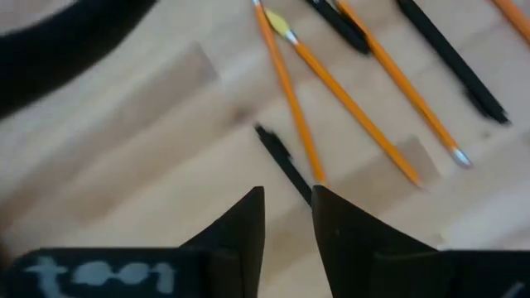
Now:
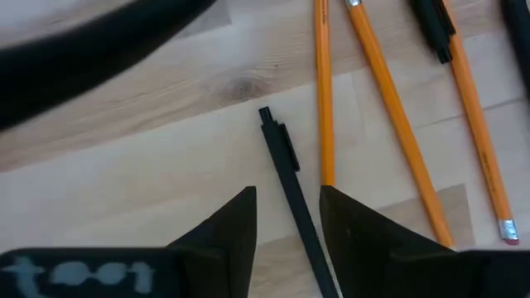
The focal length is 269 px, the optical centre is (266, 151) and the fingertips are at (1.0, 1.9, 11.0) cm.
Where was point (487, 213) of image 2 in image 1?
[441, 151]
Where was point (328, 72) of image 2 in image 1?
[291, 89]
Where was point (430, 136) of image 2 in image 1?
[376, 107]
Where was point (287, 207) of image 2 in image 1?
[291, 185]
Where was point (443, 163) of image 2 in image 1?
[394, 124]
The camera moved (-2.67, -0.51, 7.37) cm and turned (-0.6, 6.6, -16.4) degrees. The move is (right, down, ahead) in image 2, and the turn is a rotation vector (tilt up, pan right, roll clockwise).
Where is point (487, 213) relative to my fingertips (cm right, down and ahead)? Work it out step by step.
Same point in image 1: (441, 151)
Lens distortion: small
With the camera's turn undone = (441, 151) rotated by (0.6, -6.6, 16.4) degrees = (394, 190)
Disparity in x = 394 - 487 = -93 px
Pixels from centre = 394 - 266 = 128 px
Depth = (focal length × move right - pixels from centre × move ahead) / disparity = (269 × (-2.67) - 128 × 7.37) / (-93) = (-718.23 - 943.36) / (-93) = -1661.59 / (-93) = 17.9 cm
Right of the camera ≈ 14.9 cm
Down from the camera ≈ 4.1 cm
Offset = (right, down, depth) - fingertips = (14.9, 4.1, 17.9) - (1.0, 1.9, 11.0) = (13.9, 2.2, 6.9) cm
Would closing now pinch that exact spot? no
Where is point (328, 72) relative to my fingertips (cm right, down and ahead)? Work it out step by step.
Same point in image 1: (291, 89)
Lens distortion: small
With the camera's turn undone = (291, 89) rotated by (0.6, -6.6, 16.4) degrees = (277, 92)
Disparity in x = 277 - 328 = -51 px
Pixels from centre = 277 - 266 = 11 px
Depth = (focal length × move right - pixels from centre × move ahead) / disparity = (269 × (-2.67) - 11 × 7.37) / (-51) = (-718.23 - 81.07) / (-51) = -799.3 / (-51) = 15.7 cm
Right of the camera = (x - centre x) × depth / focal length = (328 - 266) × 15.7 / 269 = 3.6 cm
Down from the camera = (y - centre y) × depth / focal length = (72 - 151) × 15.7 / 269 = -4.6 cm
Offset = (right, down, depth) - fingertips = (3.6, -4.6, 15.7) - (1.0, 1.9, 11.0) = (2.6, -6.5, 4.7) cm
Would closing now pinch that exact spot? no
